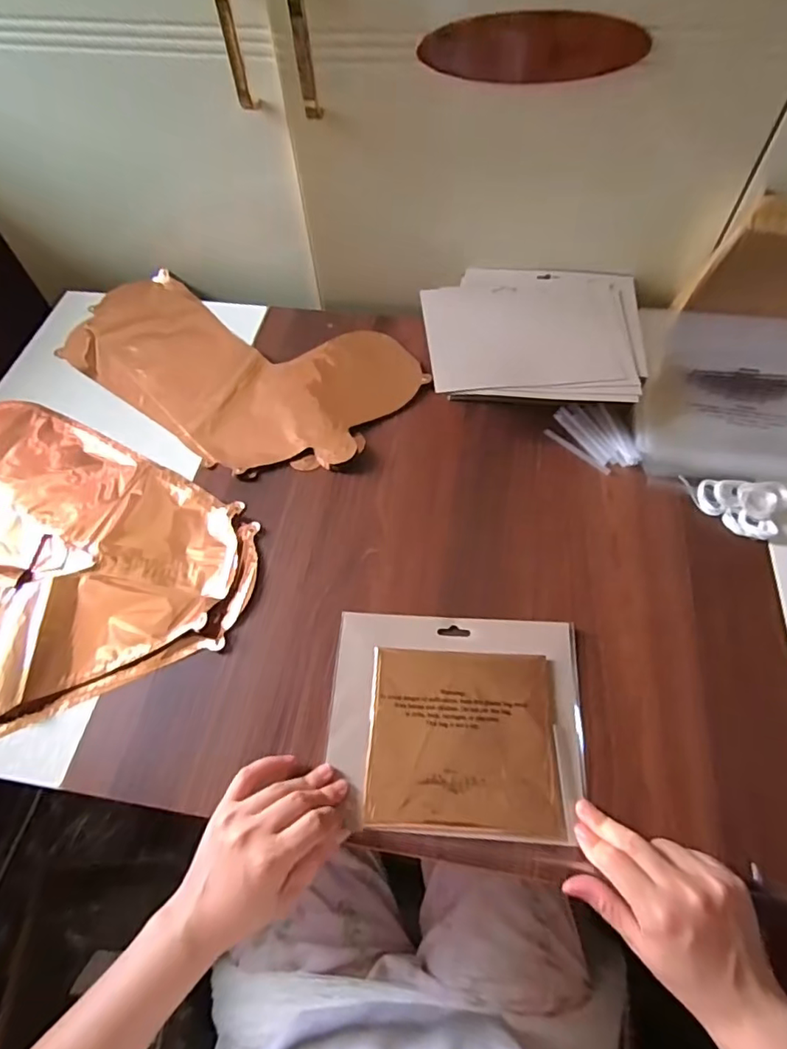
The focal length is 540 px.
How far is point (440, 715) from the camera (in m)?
0.420
